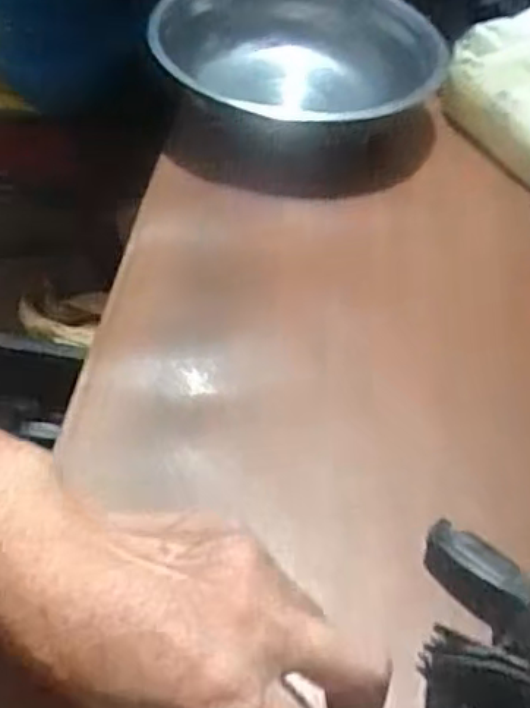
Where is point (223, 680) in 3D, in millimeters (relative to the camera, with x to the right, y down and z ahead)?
(-13, 97, 268)

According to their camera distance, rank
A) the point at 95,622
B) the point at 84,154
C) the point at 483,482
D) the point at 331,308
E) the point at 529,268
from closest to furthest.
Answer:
the point at 95,622 → the point at 483,482 → the point at 331,308 → the point at 529,268 → the point at 84,154

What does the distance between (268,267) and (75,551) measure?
268mm

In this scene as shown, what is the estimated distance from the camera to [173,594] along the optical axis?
28.1 centimetres

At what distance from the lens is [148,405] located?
17.14 inches

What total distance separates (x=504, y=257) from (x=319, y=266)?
0.391 ft

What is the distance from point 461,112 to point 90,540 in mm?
449

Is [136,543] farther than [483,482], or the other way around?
[483,482]

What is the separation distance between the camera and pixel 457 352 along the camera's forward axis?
1.603 ft

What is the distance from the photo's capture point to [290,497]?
0.417 meters

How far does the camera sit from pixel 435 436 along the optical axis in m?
0.449

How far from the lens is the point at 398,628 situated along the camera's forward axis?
0.370 m

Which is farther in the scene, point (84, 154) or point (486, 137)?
point (84, 154)

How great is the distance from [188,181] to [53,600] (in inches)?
13.74

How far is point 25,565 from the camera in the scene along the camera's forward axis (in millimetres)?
276

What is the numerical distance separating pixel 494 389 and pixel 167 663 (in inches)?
10.44

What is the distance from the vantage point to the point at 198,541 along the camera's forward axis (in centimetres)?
29.8

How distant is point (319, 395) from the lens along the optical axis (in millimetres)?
455

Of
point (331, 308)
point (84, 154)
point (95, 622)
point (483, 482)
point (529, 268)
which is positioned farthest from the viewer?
point (84, 154)

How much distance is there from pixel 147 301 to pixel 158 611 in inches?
9.38

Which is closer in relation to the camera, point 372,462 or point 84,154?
point 372,462

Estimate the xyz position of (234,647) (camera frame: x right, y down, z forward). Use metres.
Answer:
(-0.010, 0.089, 0.273)

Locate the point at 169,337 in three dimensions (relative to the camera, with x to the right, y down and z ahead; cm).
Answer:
(-5.3, -0.9, 47.2)
